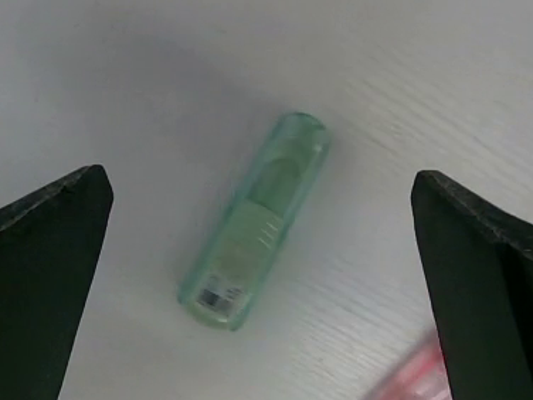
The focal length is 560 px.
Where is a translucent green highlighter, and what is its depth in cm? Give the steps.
Position in the image: (219, 291)
Endpoints: (203, 322), (306, 115)
Size in pixels = √((306 − 203)² + (322 − 115)²) = 231 px
Actual size ≈ 8.9 cm
Distance = focal length × actual size / size in pixels = 560 × 8.9 / 231 = 21.6 cm
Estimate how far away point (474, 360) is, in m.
0.104
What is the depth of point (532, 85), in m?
0.213
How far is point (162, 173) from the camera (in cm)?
21.4
